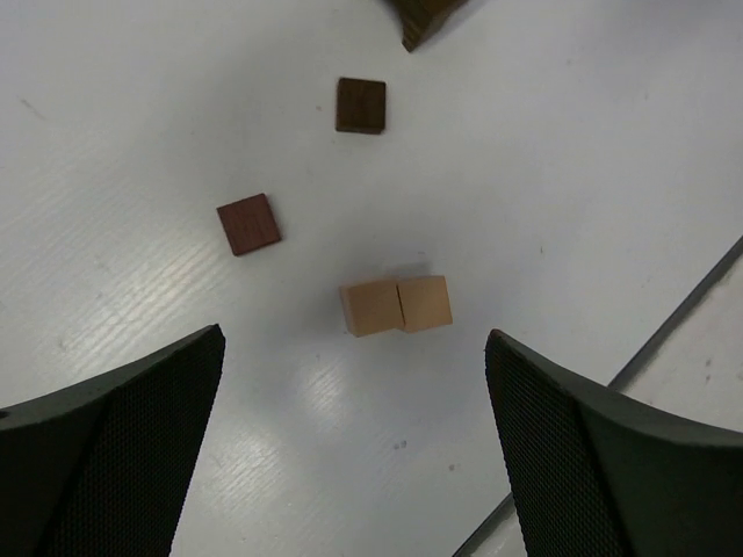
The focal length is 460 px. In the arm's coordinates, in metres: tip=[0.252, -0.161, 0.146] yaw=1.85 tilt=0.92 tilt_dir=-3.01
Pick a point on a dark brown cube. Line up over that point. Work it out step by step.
Dark brown cube: at (249, 221)
Where the gripper would land: (318, 314)
Gap right in the image ≈ -0.043 m
Gap up in the image ≈ 0.055 m
Image right, in the arm's axes = (cos(yaw), sin(yaw)) = (cos(1.85), sin(1.85)) = (-0.276, 0.961)
Image up, in the arm's axes = (-sin(yaw), cos(yaw)) = (-0.961, -0.276)
Move = gap right × image right + gap up × image up = -0.043 × (-0.276, 0.961) + 0.055 × (-0.961, -0.276) = (-0.041, -0.057) m
Target = tip + move = (0.252, -0.161) + (-0.041, -0.057) = (0.211, -0.218) m
Distance to move = √((-0.041)² + (-0.057)²) = 0.070 m
Lined up before moving (within 0.02 m)? 0.070 ≥ 0.02, so no
